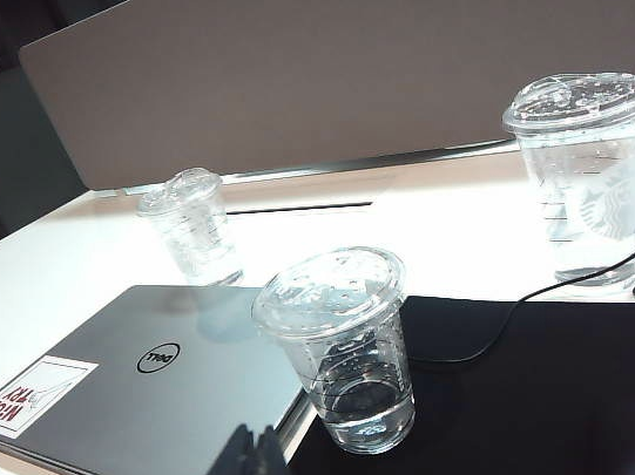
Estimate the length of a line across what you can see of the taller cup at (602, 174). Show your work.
Physical size ≈ 13.8 cm
Edges: (568, 74), (629, 253)
Apparent size = sqrt((629 - 568)^2 + (253 - 74)^2) = 189 px
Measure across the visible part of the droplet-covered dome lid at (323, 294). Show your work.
Physical size ≈ 9.1 cm
Edges: (254, 318), (404, 268)
Apparent size = sqrt((404 - 254)^2 + (318 - 268)^2) = 158 px
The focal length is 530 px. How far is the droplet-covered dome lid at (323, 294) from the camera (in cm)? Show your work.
Depth = focal length * physical size / apparent size = 530 * 9.1 / 158 = 30.5 cm
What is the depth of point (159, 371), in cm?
46.0
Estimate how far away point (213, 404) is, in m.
0.40
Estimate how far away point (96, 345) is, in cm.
53.9
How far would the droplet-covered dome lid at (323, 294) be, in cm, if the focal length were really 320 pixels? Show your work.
Depth = focal length * physical size / apparent size = 320 * 9.1 / 158 = 18.4 cm
